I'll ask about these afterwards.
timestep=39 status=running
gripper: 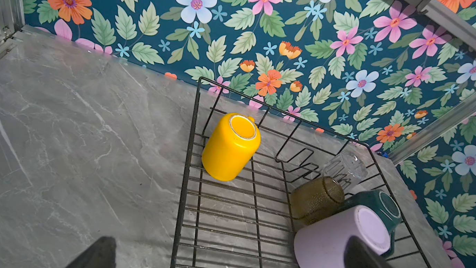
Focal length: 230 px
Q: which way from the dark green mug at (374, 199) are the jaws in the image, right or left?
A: left
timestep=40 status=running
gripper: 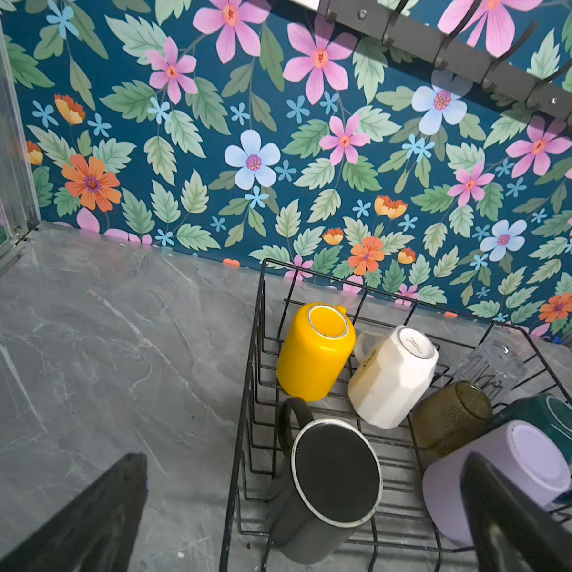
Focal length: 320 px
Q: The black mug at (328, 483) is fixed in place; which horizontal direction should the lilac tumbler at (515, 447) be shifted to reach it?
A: left
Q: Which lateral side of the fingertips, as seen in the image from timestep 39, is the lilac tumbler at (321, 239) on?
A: right
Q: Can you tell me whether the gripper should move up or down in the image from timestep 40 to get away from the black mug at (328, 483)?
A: up
